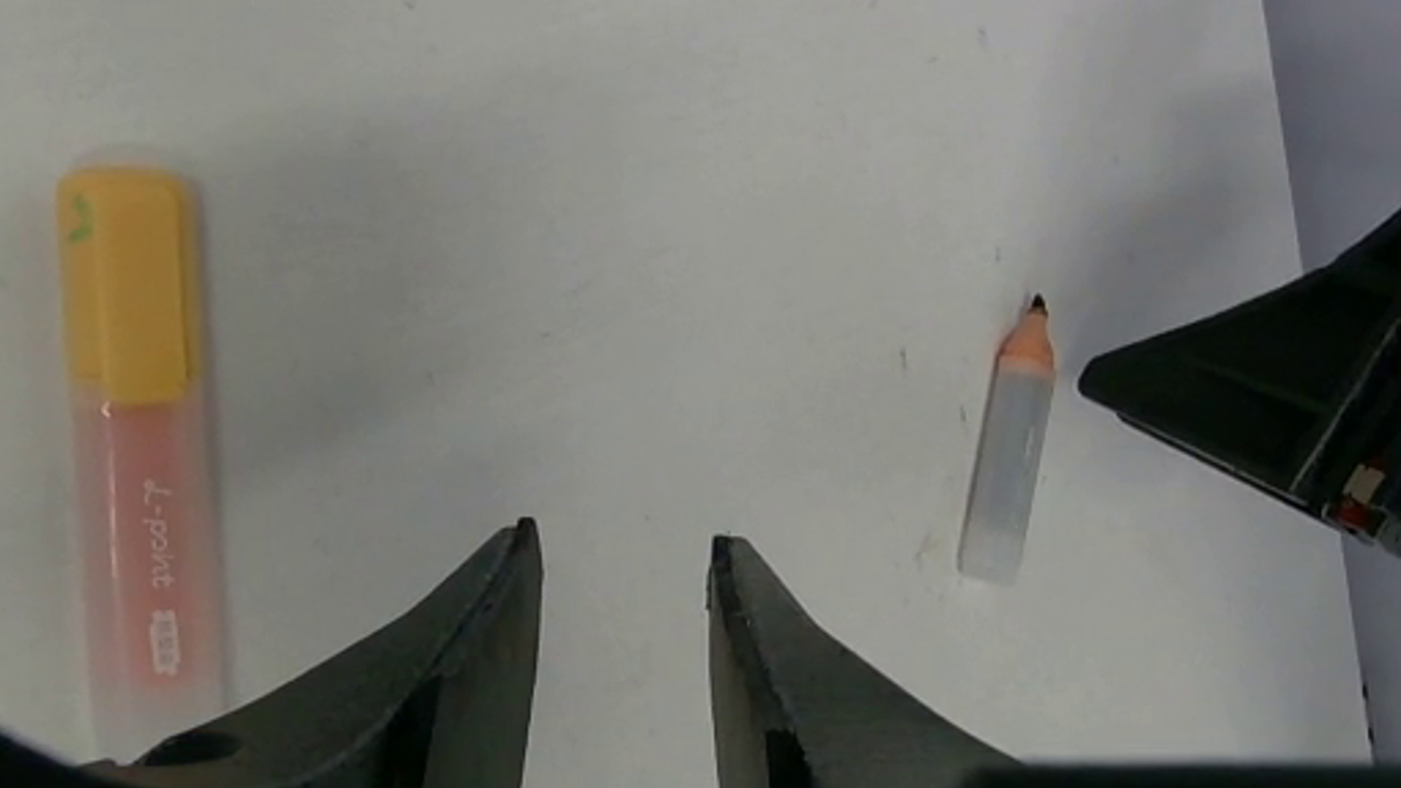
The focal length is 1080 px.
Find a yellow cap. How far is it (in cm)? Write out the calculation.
Location: (127, 217)
Endpoints: (122, 168), (138, 403)
Size in pixels = sqrt((138 - 122)^2 + (403 - 168)^2) = 236 px
Real size ≈ 4.4 cm
Depth = focal length * real size / size in pixels = 1080 * 4.4 / 236 = 20.1 cm
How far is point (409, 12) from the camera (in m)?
0.24
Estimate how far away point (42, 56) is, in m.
0.20
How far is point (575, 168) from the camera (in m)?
0.27
